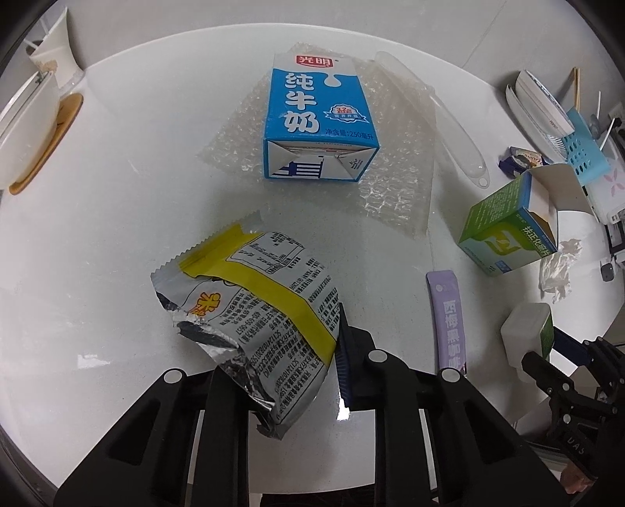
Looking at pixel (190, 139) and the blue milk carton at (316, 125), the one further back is pixel (190, 139).
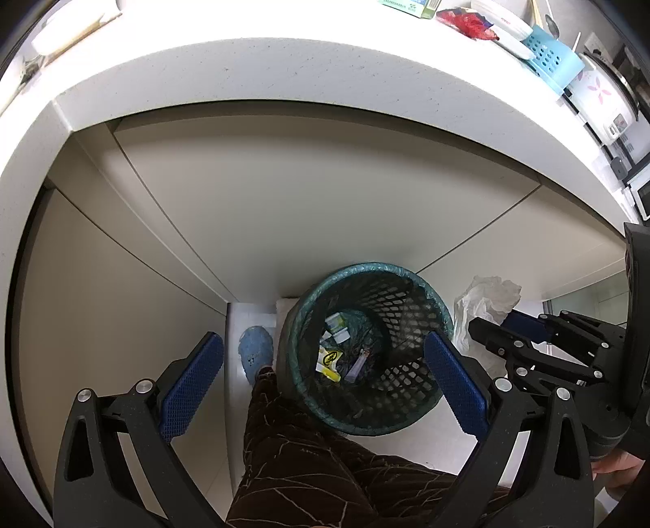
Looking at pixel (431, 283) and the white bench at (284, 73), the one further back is pixel (431, 283).
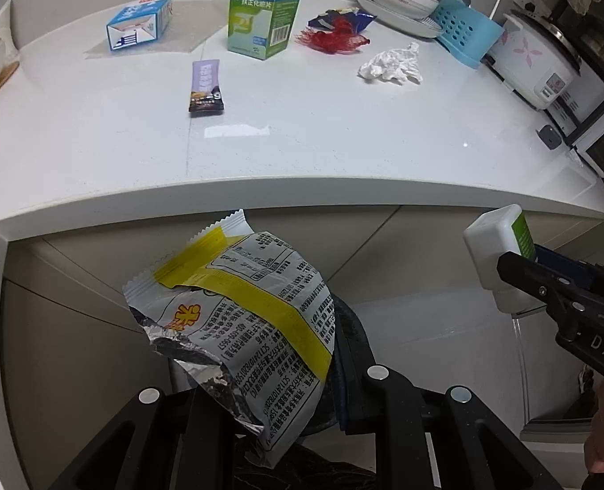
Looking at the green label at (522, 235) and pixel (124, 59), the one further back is pixel (124, 59).
